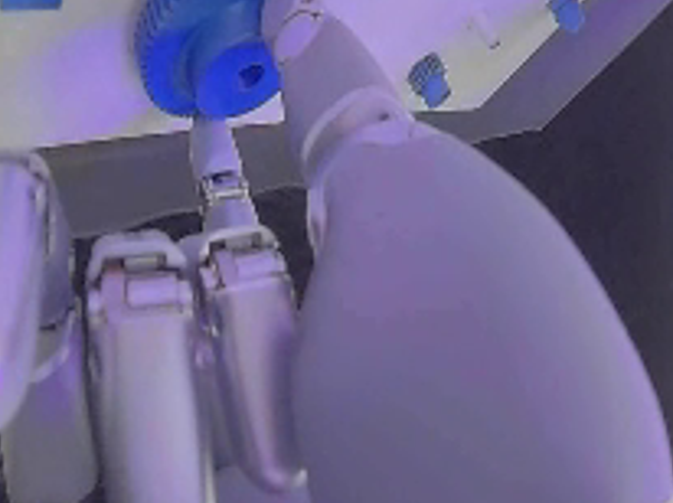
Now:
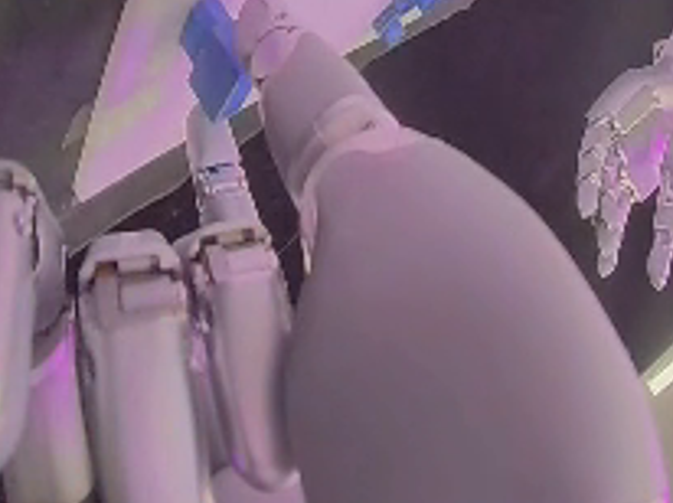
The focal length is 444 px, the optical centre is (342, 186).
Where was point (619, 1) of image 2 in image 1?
out of view
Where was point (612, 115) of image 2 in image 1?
out of view
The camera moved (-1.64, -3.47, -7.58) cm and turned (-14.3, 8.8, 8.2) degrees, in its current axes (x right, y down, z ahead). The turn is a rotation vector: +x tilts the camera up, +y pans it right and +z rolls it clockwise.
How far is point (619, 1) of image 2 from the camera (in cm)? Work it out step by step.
Same point in image 1: out of view, so can't triangulate
Depth ≈ 70.3 cm
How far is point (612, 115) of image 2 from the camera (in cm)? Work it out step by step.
Same point in image 1: out of view, so can't triangulate
Depth ≈ 28.5 cm
